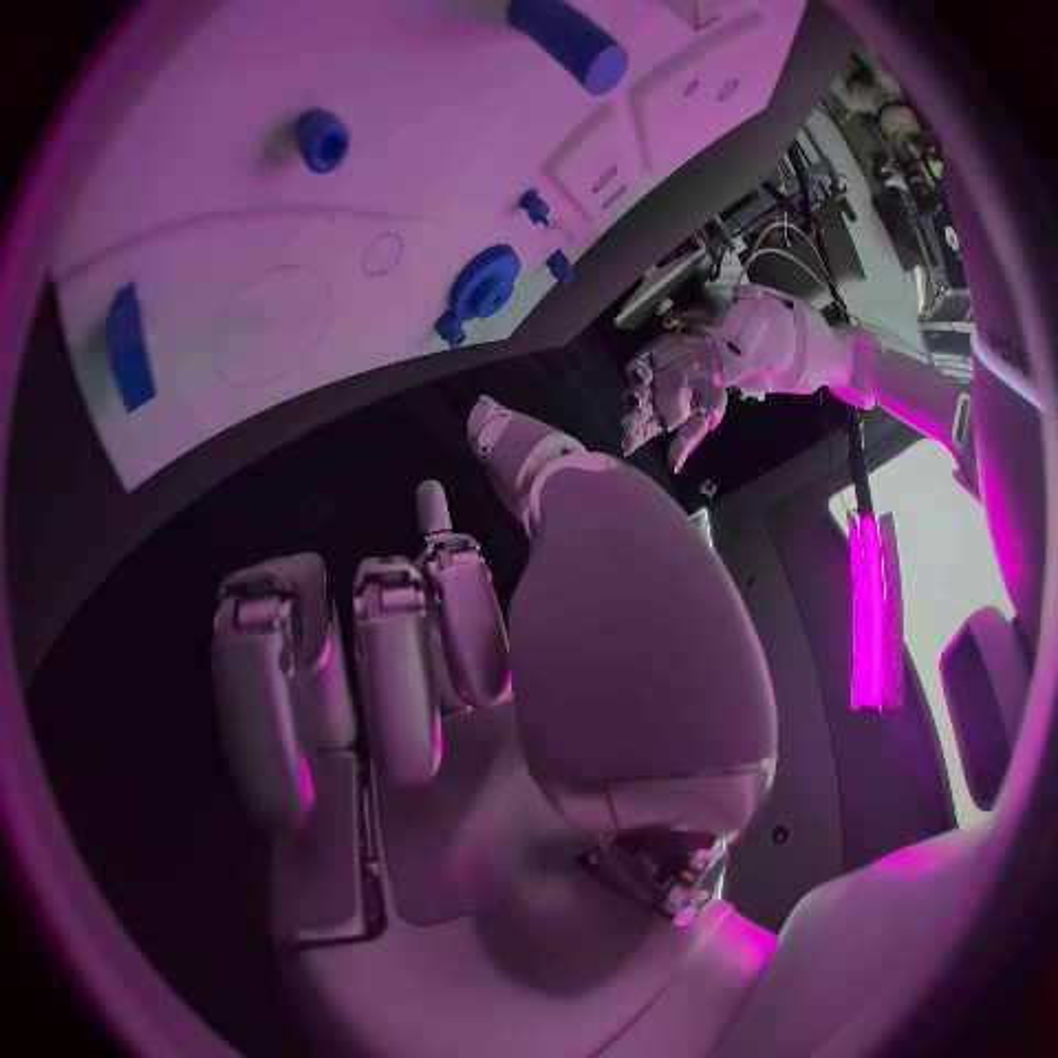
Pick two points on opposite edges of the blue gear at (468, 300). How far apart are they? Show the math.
Real size ≈ 7.8 cm
Endpoints: (438, 331), (516, 253)
Size in the image = √((516 − 438)² + (331 − 253)²) = 110 px
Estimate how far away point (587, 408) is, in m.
1.655
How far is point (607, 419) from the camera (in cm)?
189.1
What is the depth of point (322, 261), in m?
0.092
